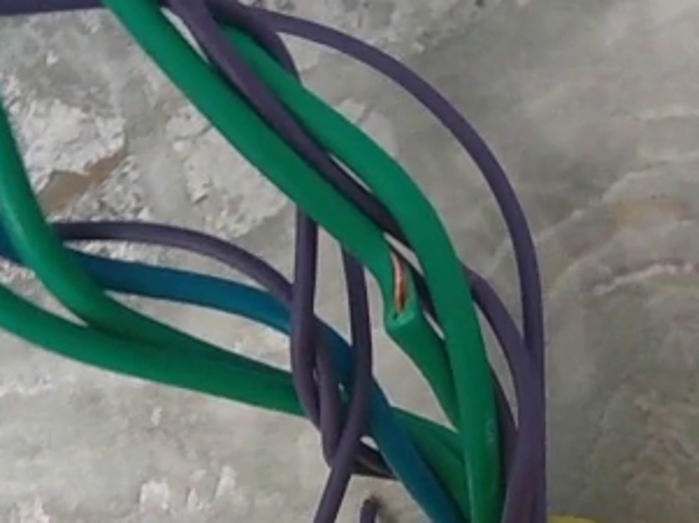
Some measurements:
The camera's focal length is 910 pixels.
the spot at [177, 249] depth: 126 mm
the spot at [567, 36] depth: 102 mm
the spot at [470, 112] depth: 108 mm
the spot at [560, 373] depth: 104 mm
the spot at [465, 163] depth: 108 mm
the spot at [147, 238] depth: 122 mm
